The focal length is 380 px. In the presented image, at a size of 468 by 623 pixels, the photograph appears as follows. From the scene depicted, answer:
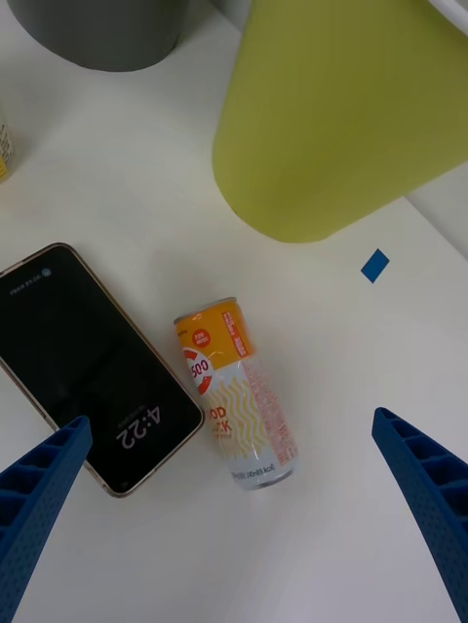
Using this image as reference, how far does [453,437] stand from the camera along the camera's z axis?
14.89 inches

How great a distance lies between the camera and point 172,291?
0.316 metres

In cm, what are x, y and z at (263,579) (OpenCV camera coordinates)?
(2.4, 20.5, 28.9)

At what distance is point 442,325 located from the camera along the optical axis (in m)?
0.405

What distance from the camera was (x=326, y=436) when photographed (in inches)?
13.10

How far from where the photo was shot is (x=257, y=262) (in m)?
0.349

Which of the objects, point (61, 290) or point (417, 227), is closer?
point (61, 290)

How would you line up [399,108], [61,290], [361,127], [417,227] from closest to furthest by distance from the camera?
1. [399,108]
2. [361,127]
3. [61,290]
4. [417,227]

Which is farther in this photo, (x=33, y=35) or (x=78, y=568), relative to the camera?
(x=33, y=35)

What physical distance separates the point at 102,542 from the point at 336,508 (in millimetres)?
188

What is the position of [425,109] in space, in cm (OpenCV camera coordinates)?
(9.2, -9.7, 18.0)

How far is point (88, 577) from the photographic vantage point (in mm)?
253

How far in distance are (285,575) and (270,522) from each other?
41 mm

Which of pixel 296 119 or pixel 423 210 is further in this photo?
pixel 423 210

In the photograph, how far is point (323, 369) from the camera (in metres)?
0.347

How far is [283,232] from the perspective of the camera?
34.3 centimetres

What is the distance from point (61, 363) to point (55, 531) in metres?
0.115

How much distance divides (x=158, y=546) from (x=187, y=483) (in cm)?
4.6

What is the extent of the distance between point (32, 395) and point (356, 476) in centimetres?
26.9

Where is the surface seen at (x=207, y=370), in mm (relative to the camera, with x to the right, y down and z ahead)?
(-18, 41, 270)

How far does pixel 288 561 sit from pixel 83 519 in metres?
0.160

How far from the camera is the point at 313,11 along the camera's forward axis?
17.4 centimetres

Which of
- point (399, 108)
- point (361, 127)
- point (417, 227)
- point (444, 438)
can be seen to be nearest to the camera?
point (399, 108)
